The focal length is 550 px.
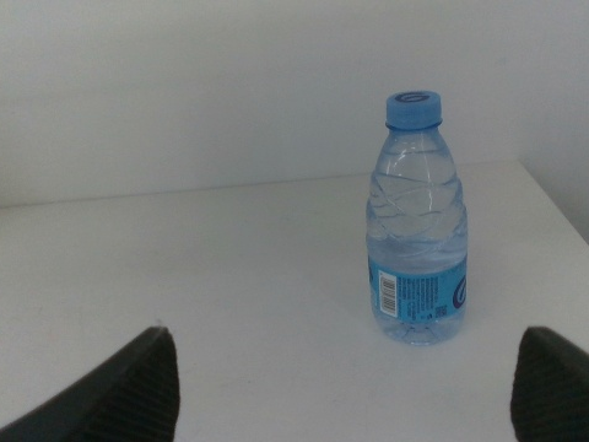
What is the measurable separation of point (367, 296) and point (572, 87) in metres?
0.351

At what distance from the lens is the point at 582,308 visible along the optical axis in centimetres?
39.5

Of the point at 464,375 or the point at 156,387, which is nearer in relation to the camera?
the point at 156,387

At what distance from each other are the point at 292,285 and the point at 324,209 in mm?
141

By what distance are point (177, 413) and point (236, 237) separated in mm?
425

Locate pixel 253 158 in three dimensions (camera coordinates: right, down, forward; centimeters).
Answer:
(-4.8, -7.2, 64.8)

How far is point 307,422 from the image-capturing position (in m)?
0.331

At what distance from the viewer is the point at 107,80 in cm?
61.0

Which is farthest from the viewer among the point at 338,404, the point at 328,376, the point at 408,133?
the point at 328,376

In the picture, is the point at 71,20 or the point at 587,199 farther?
the point at 587,199

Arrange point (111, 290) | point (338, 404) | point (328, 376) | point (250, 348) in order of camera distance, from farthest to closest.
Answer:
point (111, 290) → point (250, 348) → point (328, 376) → point (338, 404)

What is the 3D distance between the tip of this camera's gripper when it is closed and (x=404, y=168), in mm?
226

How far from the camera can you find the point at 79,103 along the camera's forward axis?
2.047 ft

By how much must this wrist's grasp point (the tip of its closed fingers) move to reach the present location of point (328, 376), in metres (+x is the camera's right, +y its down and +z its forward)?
(0.011, 0.070, 0.245)

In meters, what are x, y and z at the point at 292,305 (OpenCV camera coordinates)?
(-0.001, 0.066, 0.436)

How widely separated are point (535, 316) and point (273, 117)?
1.162 ft

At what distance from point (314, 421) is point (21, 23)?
50.3cm

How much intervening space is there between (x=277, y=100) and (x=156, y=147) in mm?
153

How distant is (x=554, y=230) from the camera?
1.625 ft

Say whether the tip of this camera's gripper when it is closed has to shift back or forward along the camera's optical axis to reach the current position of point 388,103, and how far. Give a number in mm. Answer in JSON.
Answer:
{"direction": "forward", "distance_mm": 201}

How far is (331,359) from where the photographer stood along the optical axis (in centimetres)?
37.7

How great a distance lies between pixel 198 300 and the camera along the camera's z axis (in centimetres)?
45.5

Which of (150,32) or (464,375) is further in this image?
(150,32)

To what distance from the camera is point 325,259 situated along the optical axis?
1.606 feet

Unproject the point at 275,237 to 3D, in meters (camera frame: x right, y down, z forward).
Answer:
(-0.018, 0.016, 0.535)

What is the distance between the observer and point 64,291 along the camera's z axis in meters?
0.485

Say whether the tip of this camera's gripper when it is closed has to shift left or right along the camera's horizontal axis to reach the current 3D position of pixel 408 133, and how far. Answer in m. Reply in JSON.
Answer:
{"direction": "right", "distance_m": 0.054}
